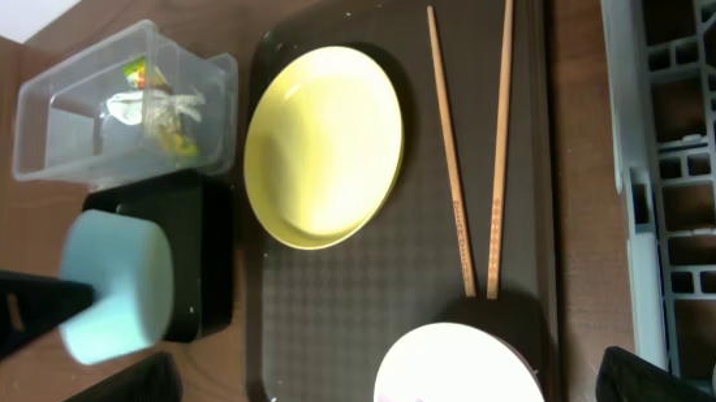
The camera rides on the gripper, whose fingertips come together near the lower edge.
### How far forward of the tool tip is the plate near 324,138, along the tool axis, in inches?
12.9 inches

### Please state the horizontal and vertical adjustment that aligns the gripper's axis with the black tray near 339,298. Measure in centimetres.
left: 3.9 centimetres, down: 14.2 centimetres

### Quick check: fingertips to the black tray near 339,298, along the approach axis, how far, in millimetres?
250 millimetres

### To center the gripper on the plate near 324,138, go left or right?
left

